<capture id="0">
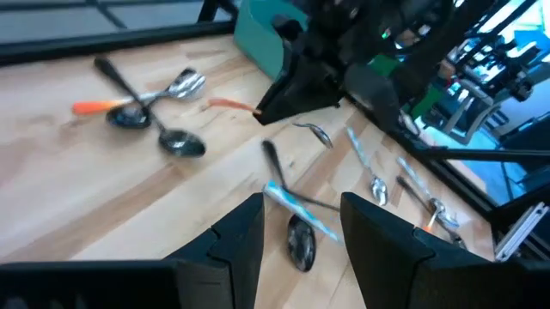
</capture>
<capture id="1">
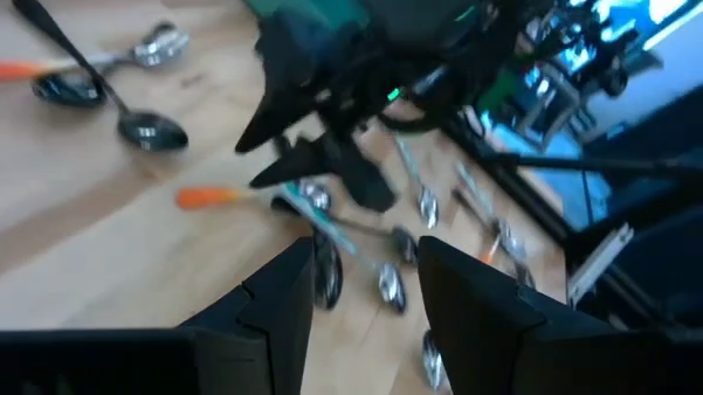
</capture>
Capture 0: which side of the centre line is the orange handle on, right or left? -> left
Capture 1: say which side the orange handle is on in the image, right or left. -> left
